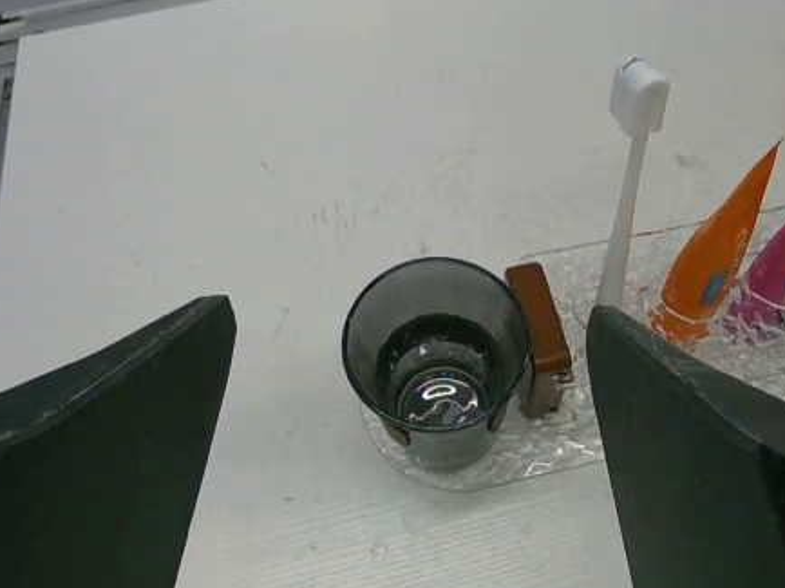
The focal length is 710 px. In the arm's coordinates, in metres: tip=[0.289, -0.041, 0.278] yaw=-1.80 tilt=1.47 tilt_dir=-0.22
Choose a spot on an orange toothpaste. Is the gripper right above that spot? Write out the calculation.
Orange toothpaste: at (706, 268)
Where the gripper would land: (447, 548)
Gap right in the picture ≈ 0.121 m
Gap up in the picture ≈ 0.100 m
Picture right, in the arm's axes = (cos(yaw), sin(yaw)) = (cos(-1.80), sin(-1.80)) = (-0.227, -0.974)
Picture up, in the arm's axes = (-sin(yaw), cos(yaw)) = (0.974, -0.227)
Move = gap right · picture right + gap up · picture up = 0.121 · (-0.227, -0.974) + 0.100 · (0.974, -0.227) = (0.070, -0.141) m
Goal = tip + move = (0.289, -0.041) + (0.070, -0.141) = (0.359, -0.182) m
Length of the move = √(0.070² + (-0.141)²) = 0.157 m
Lined up (within 0.02 m)? 0.157 ≥ 0.02, so no
